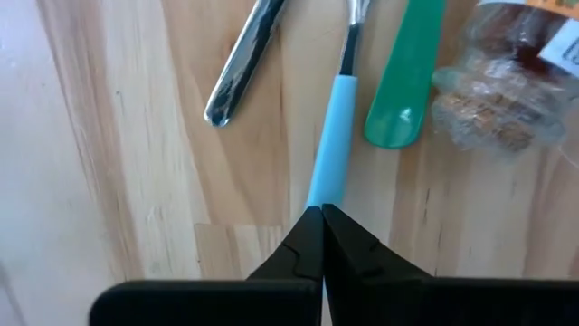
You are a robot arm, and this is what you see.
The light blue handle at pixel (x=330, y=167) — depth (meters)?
0.110m
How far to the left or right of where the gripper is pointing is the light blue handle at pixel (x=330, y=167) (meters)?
0.004m right
